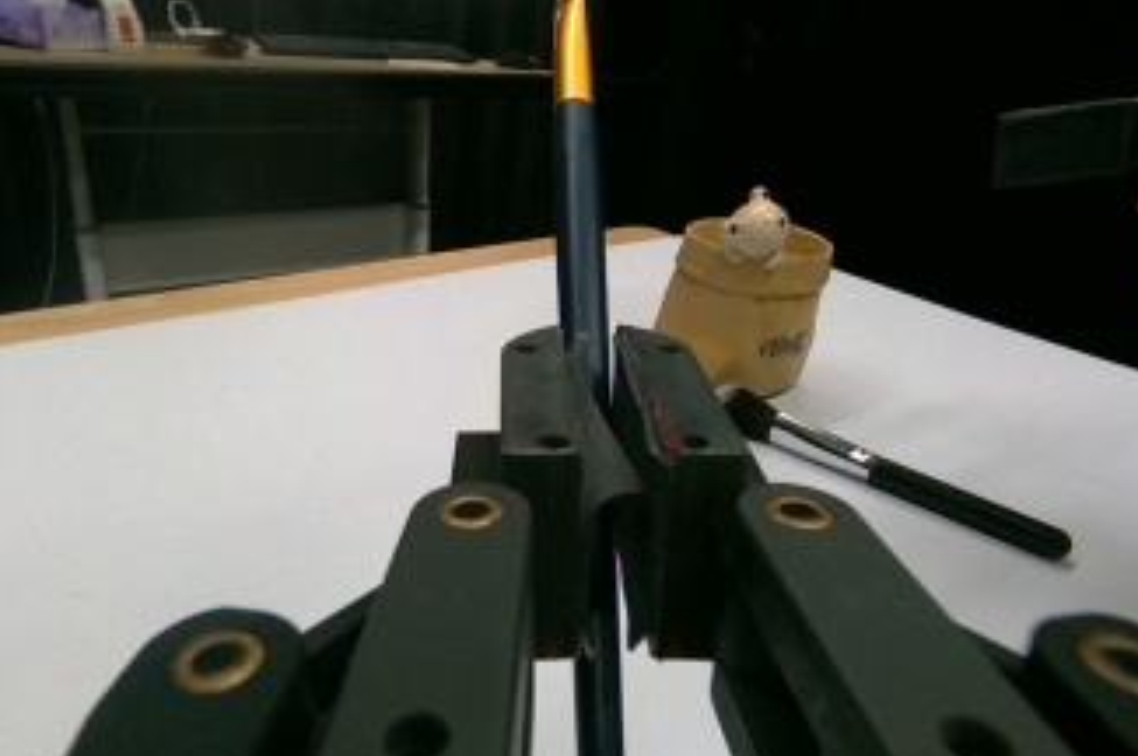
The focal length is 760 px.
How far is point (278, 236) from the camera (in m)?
1.84
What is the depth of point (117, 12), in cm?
115.0
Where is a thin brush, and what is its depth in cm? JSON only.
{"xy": [579, 232], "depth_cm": 11.1}
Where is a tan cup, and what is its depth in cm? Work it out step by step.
Position in the image: (744, 309)
Edge pixels: (671, 286), (815, 318)
Span in pixels = √((815 - 671)² + (318 - 286)²) = 148 px
Actual span ≈ 7.3 cm
Distance = focal length × actual span / span in pixels = 760 × 7.3 / 148 = 37.5 cm
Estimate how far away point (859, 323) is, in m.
0.51
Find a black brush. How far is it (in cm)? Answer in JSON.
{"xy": [905, 484], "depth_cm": 31.7}
